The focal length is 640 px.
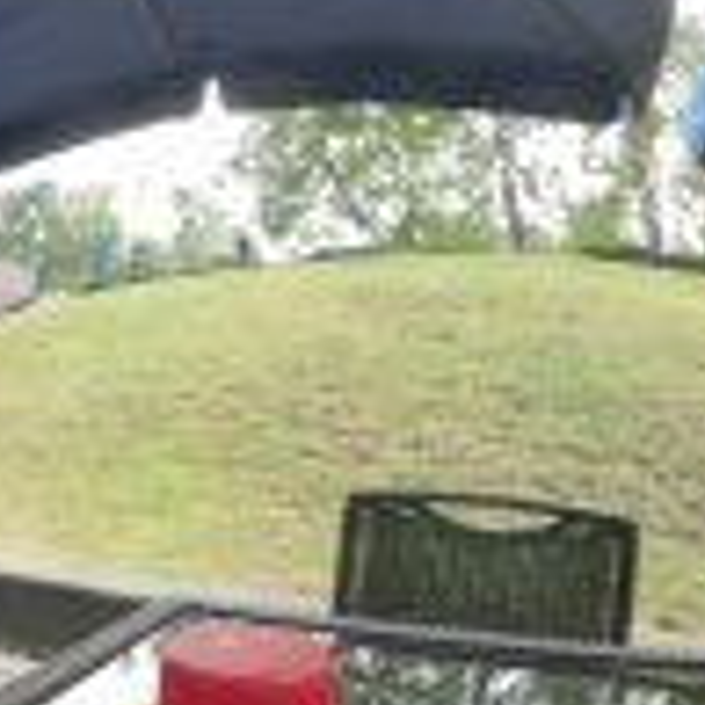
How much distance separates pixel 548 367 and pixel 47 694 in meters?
4.059

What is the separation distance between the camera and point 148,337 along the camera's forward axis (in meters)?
4.770

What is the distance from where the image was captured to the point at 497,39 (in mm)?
1673

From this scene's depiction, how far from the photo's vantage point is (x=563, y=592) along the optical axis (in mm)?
879

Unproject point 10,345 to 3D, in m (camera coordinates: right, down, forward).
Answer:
(-2.874, -0.194, 4.929)

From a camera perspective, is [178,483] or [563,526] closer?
[563,526]

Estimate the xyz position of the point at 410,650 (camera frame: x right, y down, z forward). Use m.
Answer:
(0.070, 0.309, 0.623)

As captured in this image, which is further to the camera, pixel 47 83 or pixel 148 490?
pixel 148 490

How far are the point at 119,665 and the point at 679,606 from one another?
282.7cm

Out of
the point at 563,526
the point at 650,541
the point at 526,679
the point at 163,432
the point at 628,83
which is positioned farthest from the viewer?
the point at 163,432

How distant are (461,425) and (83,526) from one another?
220.3 centimetres

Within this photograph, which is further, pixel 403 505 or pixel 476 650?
pixel 403 505

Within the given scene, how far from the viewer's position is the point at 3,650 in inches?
80.65

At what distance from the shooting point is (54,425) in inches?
153.36

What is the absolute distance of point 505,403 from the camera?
3.847m

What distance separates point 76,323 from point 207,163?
179.2 centimetres

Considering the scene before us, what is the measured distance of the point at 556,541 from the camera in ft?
3.019

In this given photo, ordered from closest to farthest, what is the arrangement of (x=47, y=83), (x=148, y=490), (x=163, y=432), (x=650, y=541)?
(x=47, y=83) → (x=650, y=541) → (x=148, y=490) → (x=163, y=432)

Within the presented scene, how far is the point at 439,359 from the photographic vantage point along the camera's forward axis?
4.264 meters

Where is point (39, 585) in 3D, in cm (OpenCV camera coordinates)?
(-117.5, 84.1, 207.4)

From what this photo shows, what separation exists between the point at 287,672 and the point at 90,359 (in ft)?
15.995

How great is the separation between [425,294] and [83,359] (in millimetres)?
2678

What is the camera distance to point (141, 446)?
3.643 meters
